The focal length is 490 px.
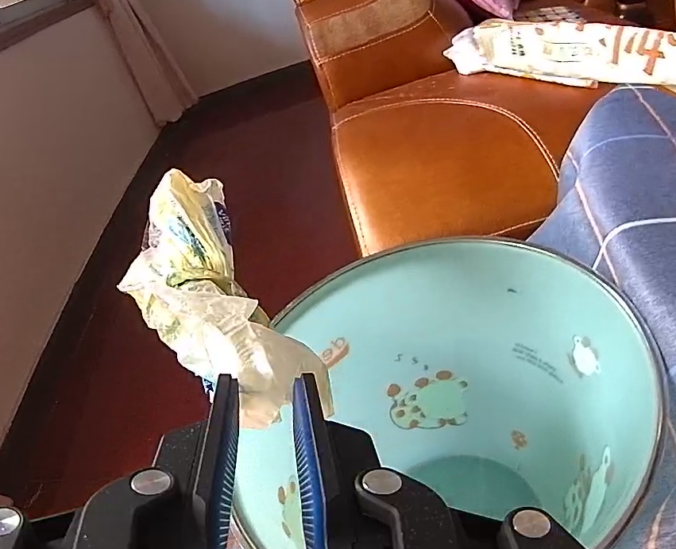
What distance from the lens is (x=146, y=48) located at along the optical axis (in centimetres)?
203.1

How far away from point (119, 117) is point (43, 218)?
81.0 cm

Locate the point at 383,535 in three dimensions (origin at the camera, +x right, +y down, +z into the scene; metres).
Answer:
(0.009, 0.042, 0.072)

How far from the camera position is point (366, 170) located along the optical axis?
2.775ft

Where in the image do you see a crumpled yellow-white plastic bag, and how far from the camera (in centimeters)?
[198, 280], 17.8 centimeters

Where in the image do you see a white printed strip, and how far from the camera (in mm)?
(596, 52), 863 mm

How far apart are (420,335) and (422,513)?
268 millimetres

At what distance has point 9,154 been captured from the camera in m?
1.170

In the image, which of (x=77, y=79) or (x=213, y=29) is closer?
(x=77, y=79)

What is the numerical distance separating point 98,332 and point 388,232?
3.292 ft

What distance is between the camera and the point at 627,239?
0.236 meters

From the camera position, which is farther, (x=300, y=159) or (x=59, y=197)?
(x=300, y=159)

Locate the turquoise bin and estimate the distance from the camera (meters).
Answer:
[453, 373], 0.356 meters

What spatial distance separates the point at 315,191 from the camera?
162.1 centimetres

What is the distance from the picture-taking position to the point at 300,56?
243.9cm

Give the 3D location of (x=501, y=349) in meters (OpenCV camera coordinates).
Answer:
(0.114, 0.051, 0.323)

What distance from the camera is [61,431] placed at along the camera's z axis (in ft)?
3.438

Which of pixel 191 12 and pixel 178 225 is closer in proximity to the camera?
pixel 178 225

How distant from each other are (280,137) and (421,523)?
2083mm

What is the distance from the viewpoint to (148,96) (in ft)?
7.113
